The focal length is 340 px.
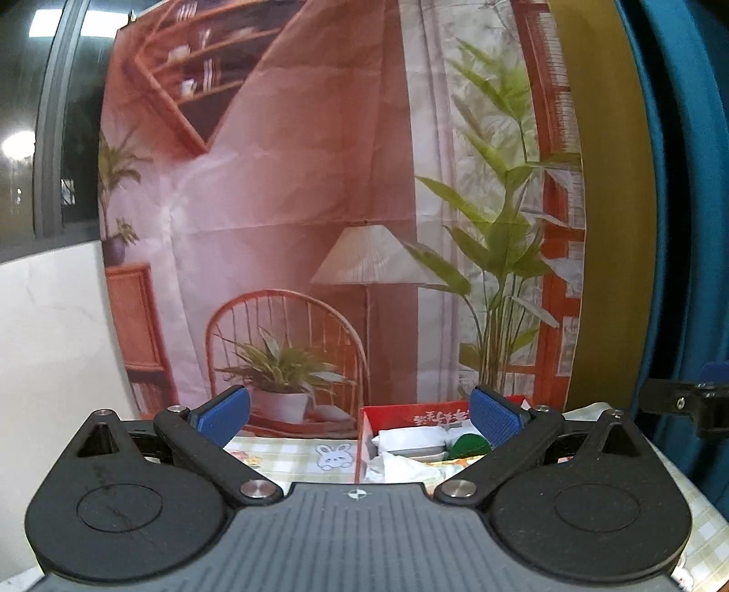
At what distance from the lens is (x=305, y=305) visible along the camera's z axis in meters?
0.72

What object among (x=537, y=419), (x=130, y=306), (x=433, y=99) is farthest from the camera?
(x=130, y=306)

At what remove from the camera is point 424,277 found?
2.214 feet

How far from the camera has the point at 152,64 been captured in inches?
22.91

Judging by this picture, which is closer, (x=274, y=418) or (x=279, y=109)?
(x=279, y=109)

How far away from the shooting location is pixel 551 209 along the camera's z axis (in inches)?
23.58

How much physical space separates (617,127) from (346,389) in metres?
0.88

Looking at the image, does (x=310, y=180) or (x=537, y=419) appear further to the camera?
(x=310, y=180)

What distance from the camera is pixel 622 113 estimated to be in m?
0.51

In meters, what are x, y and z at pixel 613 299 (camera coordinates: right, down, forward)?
(0.586, -0.015, 0.628)

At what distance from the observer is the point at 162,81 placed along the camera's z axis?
596 mm

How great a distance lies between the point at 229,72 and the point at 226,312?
1.837 feet

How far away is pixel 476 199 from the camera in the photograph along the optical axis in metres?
0.62

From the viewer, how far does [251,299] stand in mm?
731

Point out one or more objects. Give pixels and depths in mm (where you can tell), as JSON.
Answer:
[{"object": "printed room backdrop", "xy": [318, 205], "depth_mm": 659}, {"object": "white wall", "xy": [55, 318]}, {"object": "box", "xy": [397, 414], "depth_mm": 569}]

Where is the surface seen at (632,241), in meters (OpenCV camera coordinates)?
(0.623, -0.147, 0.584)

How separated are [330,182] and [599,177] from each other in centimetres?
58.0

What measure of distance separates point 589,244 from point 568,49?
1.518 ft
